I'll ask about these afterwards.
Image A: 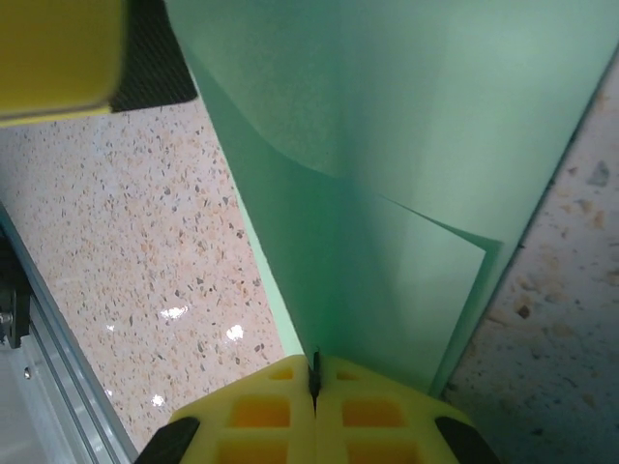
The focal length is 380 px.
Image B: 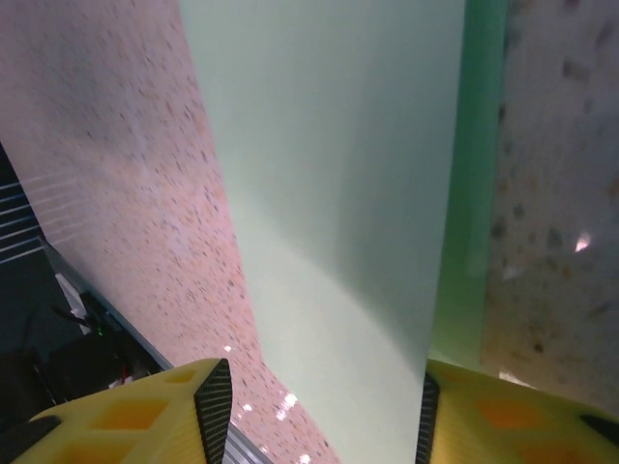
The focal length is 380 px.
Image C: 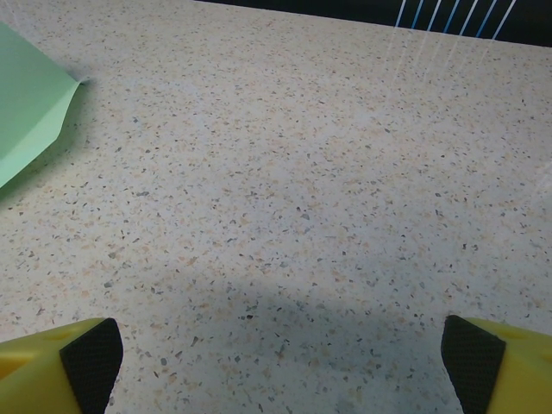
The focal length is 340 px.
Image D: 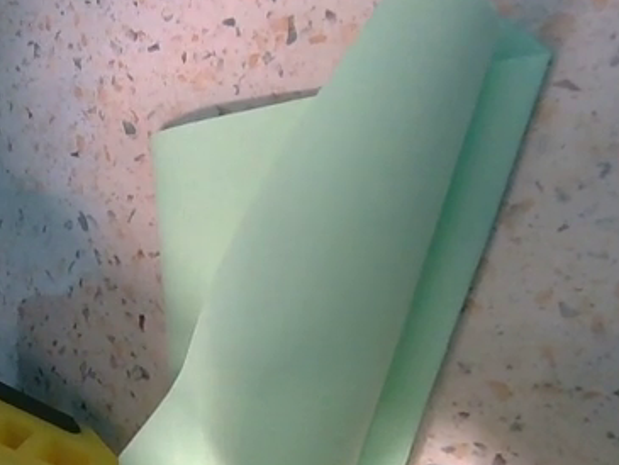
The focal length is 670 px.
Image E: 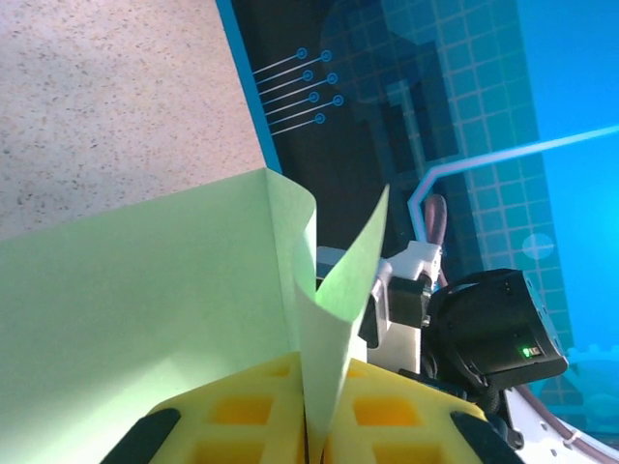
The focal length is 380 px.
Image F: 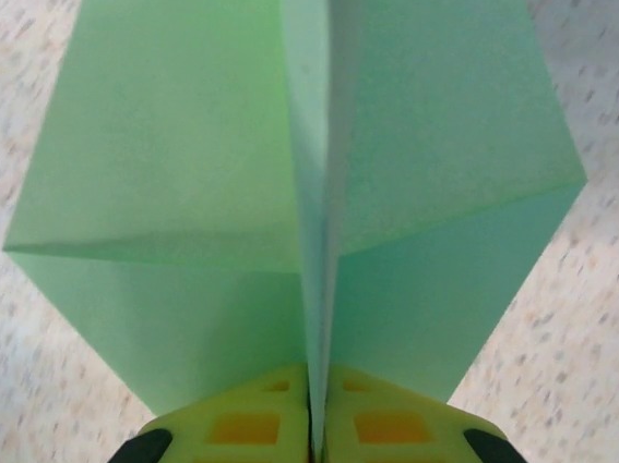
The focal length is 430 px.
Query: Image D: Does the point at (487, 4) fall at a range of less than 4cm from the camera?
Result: No
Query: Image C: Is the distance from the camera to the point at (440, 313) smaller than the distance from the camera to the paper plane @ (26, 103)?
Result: Yes
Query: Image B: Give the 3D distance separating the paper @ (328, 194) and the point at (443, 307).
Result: In the real scene, the paper @ (328, 194) and the point at (443, 307) are separated by 4.3cm, point to point.
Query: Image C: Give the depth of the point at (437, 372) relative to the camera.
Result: The camera depth at the point at (437, 372) is 15.4cm.
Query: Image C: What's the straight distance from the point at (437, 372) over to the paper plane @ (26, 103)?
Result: The distance from the point at (437, 372) to the paper plane @ (26, 103) is 30.7cm.
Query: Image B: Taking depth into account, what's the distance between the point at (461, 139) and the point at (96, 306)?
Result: Measured in 3D, the distance from the point at (461, 139) to the point at (96, 306) is 48.2cm.
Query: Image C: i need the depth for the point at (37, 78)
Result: From where the picture was taken, the point at (37, 78) is about 24.4cm away.
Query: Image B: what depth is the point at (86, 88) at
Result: In camera coordinates, the point at (86, 88) has a depth of 20.3cm.
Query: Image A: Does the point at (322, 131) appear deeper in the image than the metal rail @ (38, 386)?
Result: No
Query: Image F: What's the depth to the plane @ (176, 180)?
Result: The plane @ (176, 180) appears at a camera distance of 7.5cm.
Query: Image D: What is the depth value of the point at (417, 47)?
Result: By my estimate, the point at (417, 47) is 9.3cm from the camera.
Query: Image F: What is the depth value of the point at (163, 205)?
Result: Measured from the camera, the point at (163, 205) is 7.3cm away.
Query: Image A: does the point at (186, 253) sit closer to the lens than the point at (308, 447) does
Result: No
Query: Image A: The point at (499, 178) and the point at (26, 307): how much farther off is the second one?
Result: The point at (26, 307) sits deeper in the scene than the point at (499, 178), by 23.7cm.
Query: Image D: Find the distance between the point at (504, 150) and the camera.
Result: Looking through the camera, the point at (504, 150) is about 9.9cm away.
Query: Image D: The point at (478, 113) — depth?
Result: The distance between the camera and the point at (478, 113) comes out to 10.0cm.
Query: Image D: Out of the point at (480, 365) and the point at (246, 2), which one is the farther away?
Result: Of the point at (480, 365) and the point at (246, 2), the one with the larger depth is the point at (246, 2).
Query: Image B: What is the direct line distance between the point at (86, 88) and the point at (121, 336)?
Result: The real-world distance between the point at (86, 88) and the point at (121, 336) is approximately 28.1cm.
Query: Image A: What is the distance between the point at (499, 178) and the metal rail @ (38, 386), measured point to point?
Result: The Euclidean distance from the point at (499, 178) to the metal rail @ (38, 386) measures 37.6cm.
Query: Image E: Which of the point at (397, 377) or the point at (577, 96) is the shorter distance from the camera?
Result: Of the point at (577, 96) and the point at (397, 377), the one nearer the lens is the point at (397, 377).
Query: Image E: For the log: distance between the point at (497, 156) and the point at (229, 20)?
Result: The point at (497, 156) and the point at (229, 20) sit about 49.2cm from each other.
